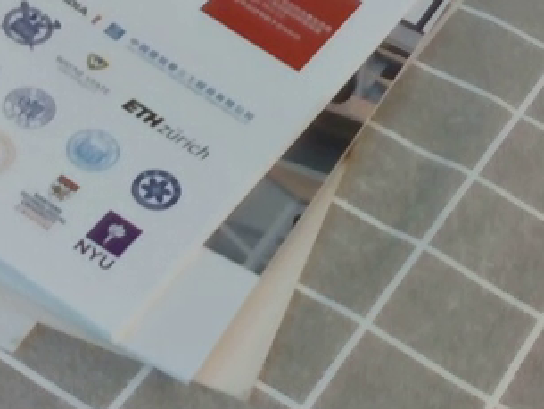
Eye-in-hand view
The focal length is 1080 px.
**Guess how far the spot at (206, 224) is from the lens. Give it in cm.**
About 36.4cm from the camera.

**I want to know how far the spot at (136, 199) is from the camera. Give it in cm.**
Its depth is about 36.5cm.

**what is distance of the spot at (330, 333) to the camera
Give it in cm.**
About 35.1cm.

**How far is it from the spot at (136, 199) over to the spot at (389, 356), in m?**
The distance is about 0.099m.

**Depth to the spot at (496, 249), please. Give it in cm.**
Close to 37.9cm.

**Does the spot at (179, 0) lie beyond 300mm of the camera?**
Yep

